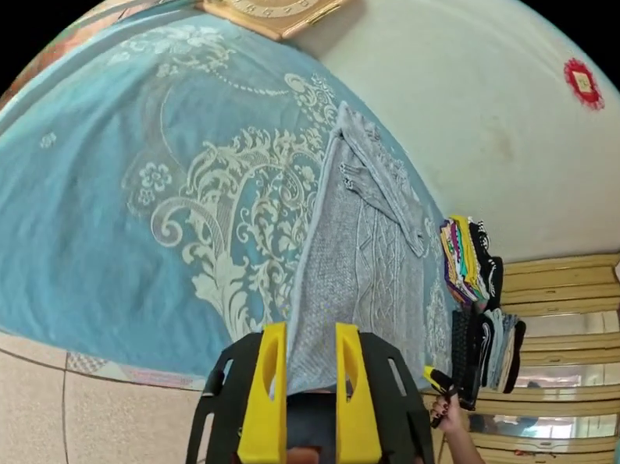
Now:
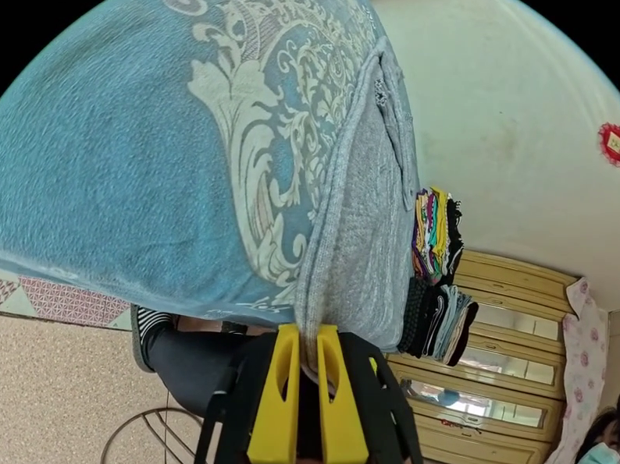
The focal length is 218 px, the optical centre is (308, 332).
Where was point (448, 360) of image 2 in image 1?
[503, 387]
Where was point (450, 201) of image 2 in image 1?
[471, 225]
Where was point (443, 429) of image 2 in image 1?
[515, 460]
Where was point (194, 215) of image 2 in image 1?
[216, 351]
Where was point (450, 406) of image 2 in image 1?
[525, 434]
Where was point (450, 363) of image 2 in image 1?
[505, 389]
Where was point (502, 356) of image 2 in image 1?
[568, 368]
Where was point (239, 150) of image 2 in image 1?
[228, 314]
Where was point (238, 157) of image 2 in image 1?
[229, 318]
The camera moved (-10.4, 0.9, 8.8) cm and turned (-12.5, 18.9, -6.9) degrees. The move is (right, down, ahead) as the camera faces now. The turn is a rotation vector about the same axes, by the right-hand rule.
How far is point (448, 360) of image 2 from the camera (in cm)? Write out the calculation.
Match in image 1: (503, 387)
Lens distortion: too large to triangulate
Depth by eye ~ 87.5 cm
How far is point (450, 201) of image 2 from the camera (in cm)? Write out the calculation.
Match in image 1: (471, 225)
Lens distortion: too large to triangulate
Depth by eye ~ 75.1 cm
